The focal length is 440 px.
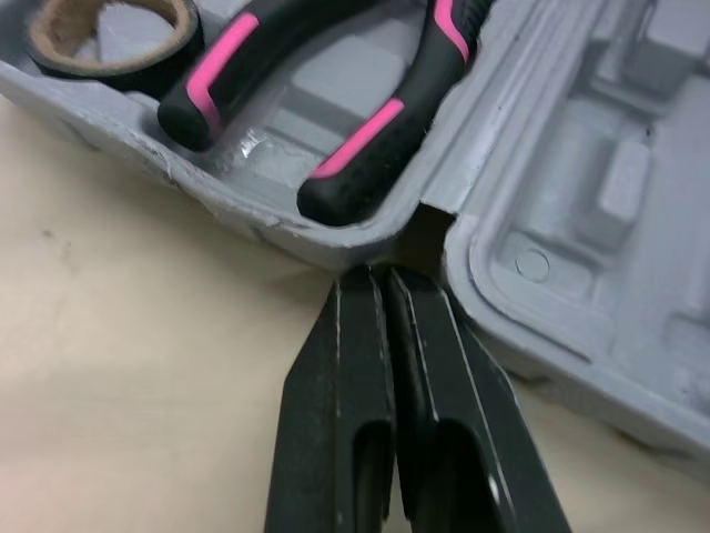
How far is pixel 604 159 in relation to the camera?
0.107m

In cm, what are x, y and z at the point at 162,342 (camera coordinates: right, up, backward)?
(-4.3, -1.7, -9.7)

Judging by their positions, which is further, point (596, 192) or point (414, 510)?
point (596, 192)

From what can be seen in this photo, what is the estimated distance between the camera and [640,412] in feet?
0.231

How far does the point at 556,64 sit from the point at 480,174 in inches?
1.57

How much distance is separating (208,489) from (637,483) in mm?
85

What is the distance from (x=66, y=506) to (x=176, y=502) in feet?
0.071

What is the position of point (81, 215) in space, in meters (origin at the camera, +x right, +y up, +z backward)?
(-0.068, 0.013, -0.108)

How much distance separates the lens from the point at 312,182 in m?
0.088

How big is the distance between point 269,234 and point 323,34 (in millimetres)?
63

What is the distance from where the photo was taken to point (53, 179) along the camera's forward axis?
111 mm

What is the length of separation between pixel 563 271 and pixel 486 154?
30 millimetres

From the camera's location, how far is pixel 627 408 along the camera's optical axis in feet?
0.233

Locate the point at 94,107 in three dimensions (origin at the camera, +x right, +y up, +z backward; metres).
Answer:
(-0.058, 0.035, -0.095)

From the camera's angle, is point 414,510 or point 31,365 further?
point 31,365

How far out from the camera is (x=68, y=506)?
8.4 cm

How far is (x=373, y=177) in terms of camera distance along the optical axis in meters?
0.090

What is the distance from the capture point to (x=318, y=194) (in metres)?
0.086

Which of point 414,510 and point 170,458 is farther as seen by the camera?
point 170,458

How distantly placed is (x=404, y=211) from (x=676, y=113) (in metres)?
0.088

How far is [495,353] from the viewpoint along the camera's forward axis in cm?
7.9
